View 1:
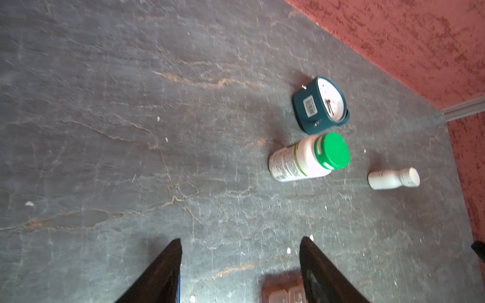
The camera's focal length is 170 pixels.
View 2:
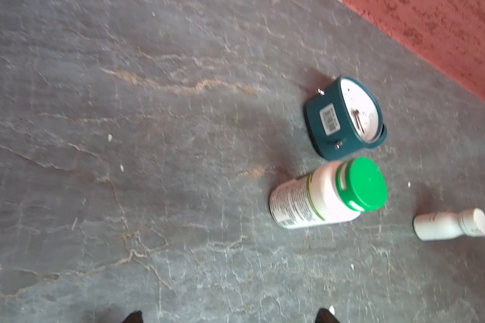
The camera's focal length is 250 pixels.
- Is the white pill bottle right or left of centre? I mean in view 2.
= right
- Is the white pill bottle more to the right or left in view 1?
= right
